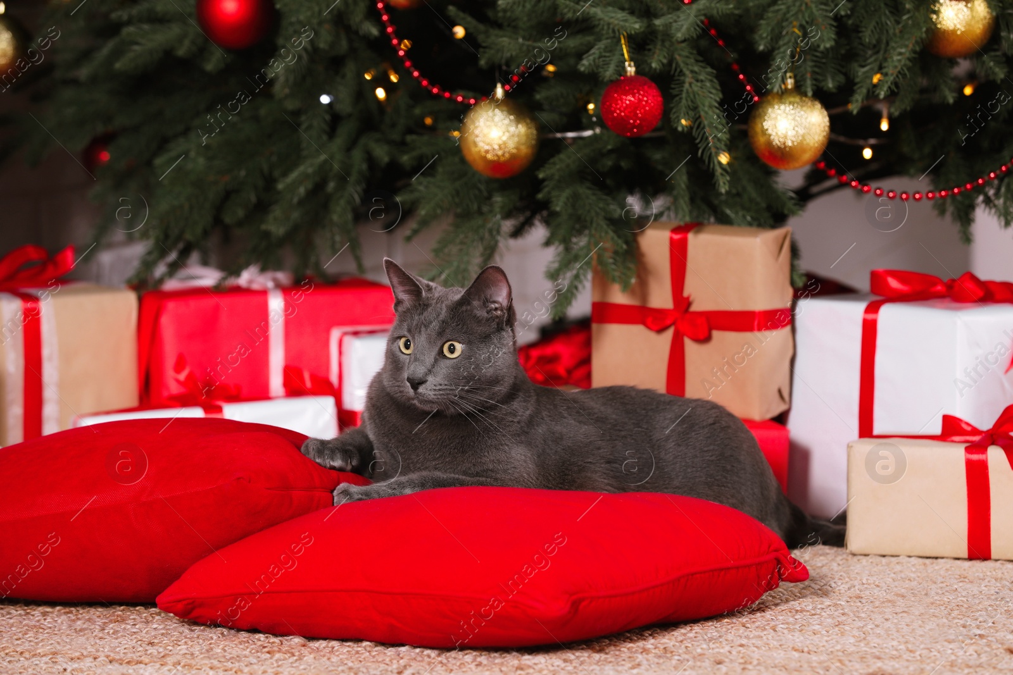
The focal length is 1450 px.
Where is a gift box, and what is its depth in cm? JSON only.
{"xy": [257, 412], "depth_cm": 128.3}
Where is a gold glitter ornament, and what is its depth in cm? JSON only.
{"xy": [788, 128], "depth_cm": 121.0}
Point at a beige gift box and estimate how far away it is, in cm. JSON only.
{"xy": [707, 290], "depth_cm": 127.1}
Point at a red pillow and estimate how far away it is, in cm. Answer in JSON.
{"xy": [487, 569], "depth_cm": 95.4}
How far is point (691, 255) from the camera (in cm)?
126.7
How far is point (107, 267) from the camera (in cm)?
181.5
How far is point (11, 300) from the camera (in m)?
1.277
